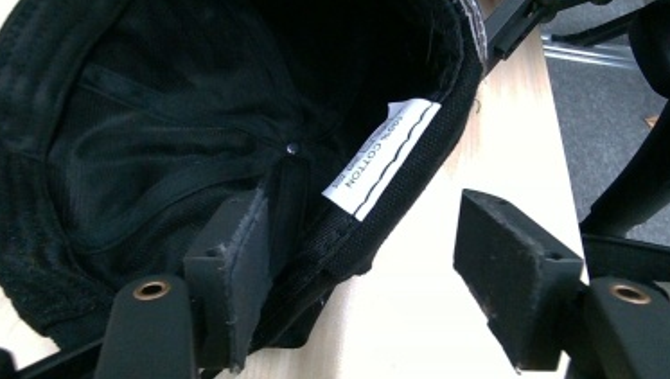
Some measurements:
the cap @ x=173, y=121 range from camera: 0.205 meters
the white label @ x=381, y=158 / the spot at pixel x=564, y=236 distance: 0.155 meters
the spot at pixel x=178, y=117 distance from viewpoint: 0.206 meters
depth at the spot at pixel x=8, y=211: 0.149 meters
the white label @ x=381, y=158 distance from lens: 0.096 meters
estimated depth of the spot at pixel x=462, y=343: 0.173 meters
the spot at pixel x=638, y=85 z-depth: 1.229 meters
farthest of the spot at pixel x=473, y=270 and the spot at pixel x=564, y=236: the spot at pixel x=564, y=236
